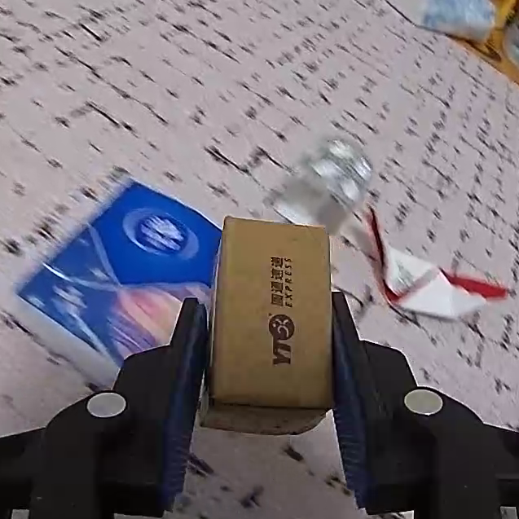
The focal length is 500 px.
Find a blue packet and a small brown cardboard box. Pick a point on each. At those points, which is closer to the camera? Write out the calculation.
Blue packet: pixel (108, 293), depth ≈ 15.3 cm
Small brown cardboard box: pixel (271, 318), depth ≈ 10.3 cm
Compare the depths: 10.3 < 15.3
Closer to the camera: small brown cardboard box
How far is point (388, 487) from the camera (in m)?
0.063
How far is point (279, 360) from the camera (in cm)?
9.8
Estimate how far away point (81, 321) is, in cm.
14.2
